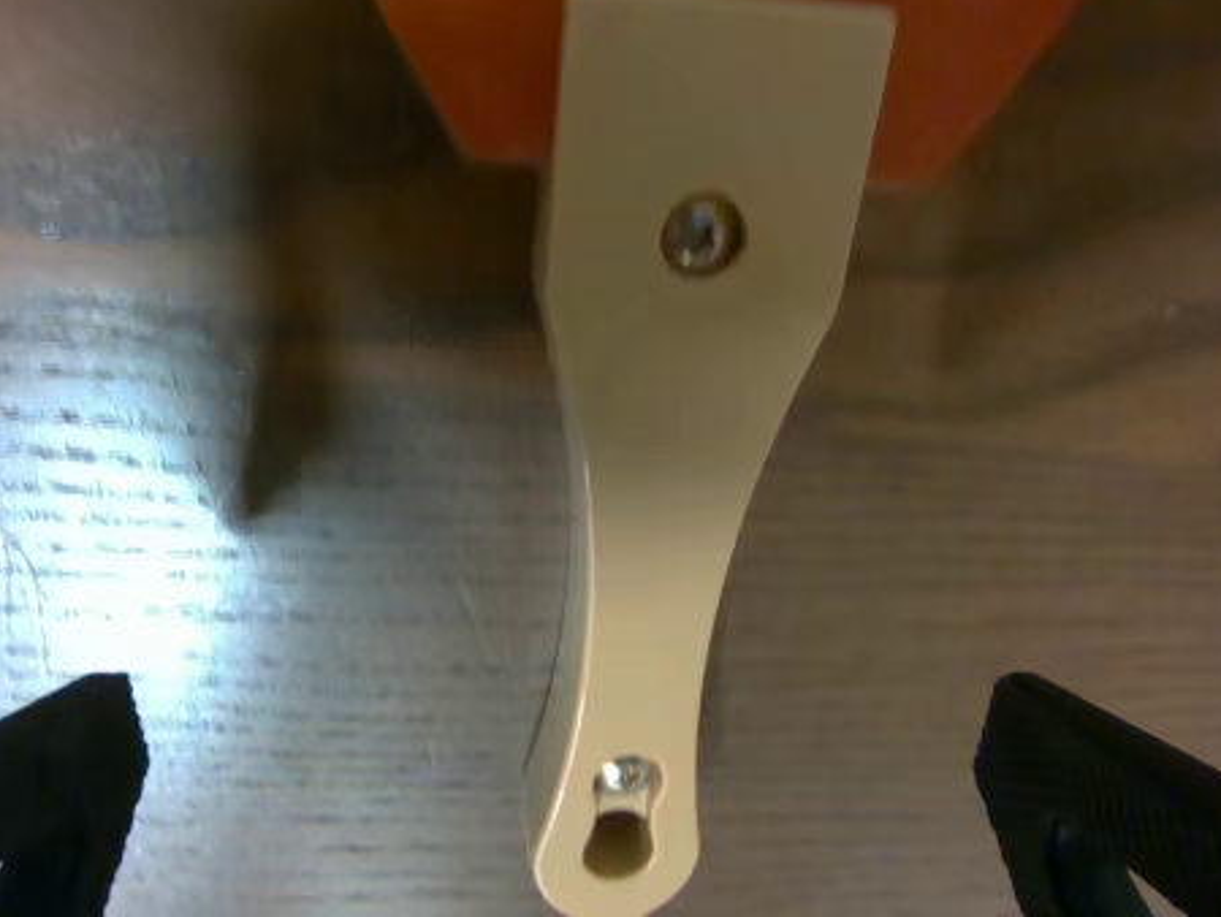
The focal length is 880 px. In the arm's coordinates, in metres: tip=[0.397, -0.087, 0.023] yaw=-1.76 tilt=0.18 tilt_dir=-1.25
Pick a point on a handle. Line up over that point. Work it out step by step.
Handle: pixel (563, 809)
Going straight down, the gripper lands at: (515, 588)
Offset right in the picture ~ 0.005 m
Offset up in the picture ~ -0.028 m
Picture right, in the arm's axes = (cos(yaw), sin(yaw)) = (cos(-1.76), sin(-1.76)) = (-0.188, -0.982)
Picture up, in the arm's axes = (-sin(yaw), cos(yaw)) = (0.982, -0.188)
Move = offset right * picture right + offset up * picture up = 0.005 * (-0.188, -0.982) + (-0.028) * (0.982, -0.188) = (-0.028, 0.000) m
Target = tip + move = (0.397, -0.087) + (-0.028, 0.000) = (0.369, -0.087) m
Length of the move = sqrt((-0.028)**2 + 0.000**2) = 0.028 m
Lined up before moving (within 0.02 m)? 0.028 >= 0.02, so no
